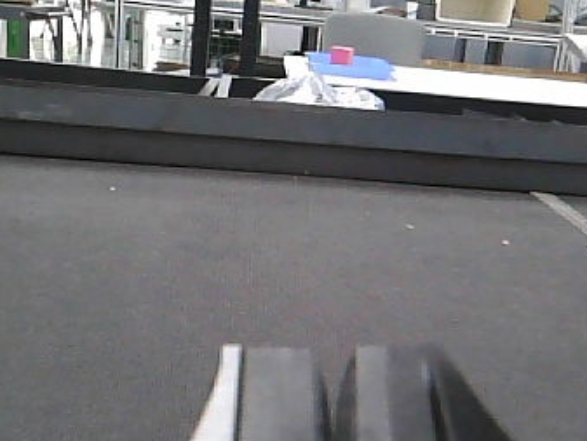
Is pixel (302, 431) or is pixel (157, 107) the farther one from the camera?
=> pixel (157, 107)
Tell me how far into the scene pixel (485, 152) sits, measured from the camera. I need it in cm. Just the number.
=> 98.0
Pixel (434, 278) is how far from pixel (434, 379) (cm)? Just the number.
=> 61.6
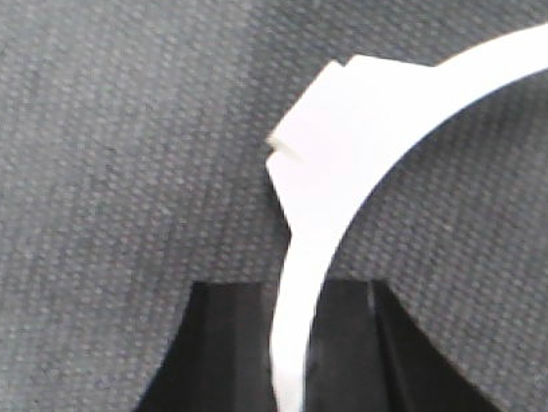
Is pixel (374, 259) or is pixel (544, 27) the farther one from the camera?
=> pixel (374, 259)
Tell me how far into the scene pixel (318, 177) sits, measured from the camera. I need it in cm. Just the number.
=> 10.9
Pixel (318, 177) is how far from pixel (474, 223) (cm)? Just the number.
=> 3.7
